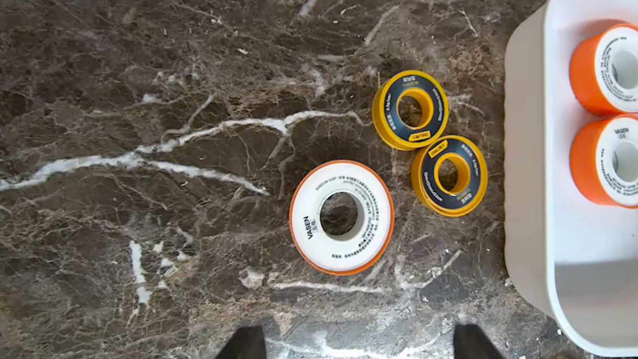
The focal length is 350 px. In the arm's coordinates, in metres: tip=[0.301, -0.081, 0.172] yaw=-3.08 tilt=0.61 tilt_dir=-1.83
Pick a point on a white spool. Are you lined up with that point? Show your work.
White spool: pixel (345, 253)
Going straight down, the gripper lands at: (310, 248)
Offset right in the picture ≈ 0.023 m
Offset up in the picture ≈ -0.004 m
Picture right, in the arm's axes = (cos(yaw), sin(yaw)) = (cos(-3.08), sin(-3.08)) = (-0.998, -0.062)
Picture up, in the arm's axes = (-sin(yaw), cos(yaw)) = (0.062, -0.998)
Move = offset right × picture right + offset up × picture up = 0.023 × (-0.998, -0.062) + (-0.004) × (0.062, -0.998) = (-0.023, 0.003) m
Goal = tip + move = (0.301, -0.081) + (-0.023, 0.003) = (0.278, -0.078) m
Length of the move = √((-0.023)² + 0.003²) = 0.023 m
Lined up (within 0.02 m)? 0.023 ≥ 0.02, so no
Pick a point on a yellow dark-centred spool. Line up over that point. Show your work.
Yellow dark-centred spool: pixel (414, 84)
Going straight down, the gripper lands at: (310, 248)
Offset right in the picture ≈ 0.077 m
Offset up in the picture ≈ 0.108 m
Picture right, in the arm's axes = (cos(yaw), sin(yaw)) = (cos(-3.08), sin(-3.08)) = (-0.998, -0.062)
Picture up, in the arm's axes = (-sin(yaw), cos(yaw)) = (0.062, -0.998)
Move = offset right × picture right + offset up × picture up = 0.077 × (-0.998, -0.062) + 0.108 × (0.062, -0.998) = (-0.070, -0.113) m
Goal = tip + move = (0.301, -0.081) + (-0.070, -0.113) = (0.231, -0.194) m
Length of the move = √((-0.070)² + (-0.113)²) = 0.133 m
Lined up to begin with (within 0.02 m)? 0.133 ≥ 0.02, so no
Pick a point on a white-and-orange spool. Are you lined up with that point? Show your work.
White-and-orange spool: pixel (618, 60)
Going straight down, the gripper lands at: (310, 248)
Offset right in the picture ≈ 0.258 m
Offset up in the picture ≈ 0.135 m
Picture right, in the arm's axes = (cos(yaw), sin(yaw)) = (cos(-3.08), sin(-3.08)) = (-0.998, -0.062)
Picture up, in the arm's axes = (-sin(yaw), cos(yaw)) = (0.062, -0.998)
Move = offset right × picture right + offset up × picture up = 0.258 × (-0.998, -0.062) + 0.135 × (0.062, -0.998) = (-0.249, -0.151) m
Goal = tip + move = (0.301, -0.081) + (-0.249, -0.151) = (0.052, -0.232) m
Length of the move = √((-0.249)² + (-0.151)²) = 0.291 m
Lined up (within 0.02 m)? 0.291 ≥ 0.02, so no
